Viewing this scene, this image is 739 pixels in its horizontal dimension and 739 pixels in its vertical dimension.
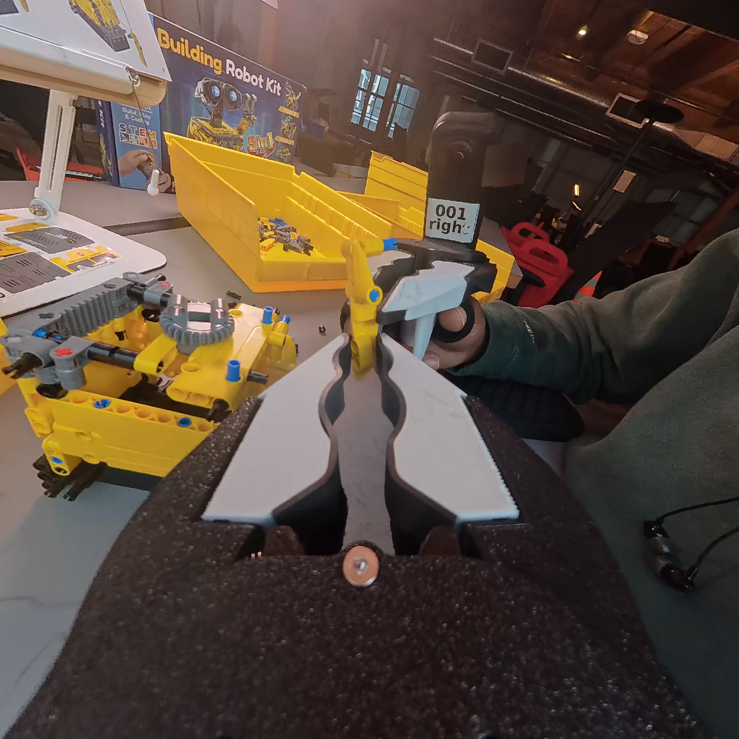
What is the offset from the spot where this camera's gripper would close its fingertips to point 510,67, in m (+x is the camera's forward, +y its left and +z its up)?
(4.120, -1.949, 4.141)

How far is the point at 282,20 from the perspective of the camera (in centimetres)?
55.0

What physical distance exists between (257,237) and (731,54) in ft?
19.454

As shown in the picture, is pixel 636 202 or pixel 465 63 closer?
pixel 636 202

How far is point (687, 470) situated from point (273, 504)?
27.7cm

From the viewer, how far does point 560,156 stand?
476.5 centimetres

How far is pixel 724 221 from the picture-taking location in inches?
177.45

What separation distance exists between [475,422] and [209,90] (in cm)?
68.2

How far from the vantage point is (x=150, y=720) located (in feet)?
0.123

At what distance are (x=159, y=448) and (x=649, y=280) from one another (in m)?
0.458

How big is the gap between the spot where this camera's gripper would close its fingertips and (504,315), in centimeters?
22.3

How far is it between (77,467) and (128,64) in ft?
1.145

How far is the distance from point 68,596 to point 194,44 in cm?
67.1

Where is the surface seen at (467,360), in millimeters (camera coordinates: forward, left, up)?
(312, -98, 9)

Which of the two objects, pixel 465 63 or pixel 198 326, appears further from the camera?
pixel 465 63

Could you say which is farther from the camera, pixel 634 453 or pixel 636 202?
pixel 636 202

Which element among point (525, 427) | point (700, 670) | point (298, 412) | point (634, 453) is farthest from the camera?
point (525, 427)

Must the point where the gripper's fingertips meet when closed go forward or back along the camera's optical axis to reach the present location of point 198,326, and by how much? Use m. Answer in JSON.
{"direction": "back", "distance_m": 0.020}

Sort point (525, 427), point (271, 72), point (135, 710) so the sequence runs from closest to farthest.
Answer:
point (135, 710) → point (525, 427) → point (271, 72)

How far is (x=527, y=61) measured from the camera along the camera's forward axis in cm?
426.5

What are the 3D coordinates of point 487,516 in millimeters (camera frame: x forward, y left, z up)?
(64, -24, -30)

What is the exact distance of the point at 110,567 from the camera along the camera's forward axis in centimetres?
5.5

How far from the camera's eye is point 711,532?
7.11 inches

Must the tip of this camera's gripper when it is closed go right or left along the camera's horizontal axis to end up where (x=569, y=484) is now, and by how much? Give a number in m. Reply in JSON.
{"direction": "right", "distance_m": 0.181}

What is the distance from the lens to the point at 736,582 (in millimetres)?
162

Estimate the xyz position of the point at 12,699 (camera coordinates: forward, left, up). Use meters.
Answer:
(0.108, 0.125, -0.115)

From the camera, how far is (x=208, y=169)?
36.3cm
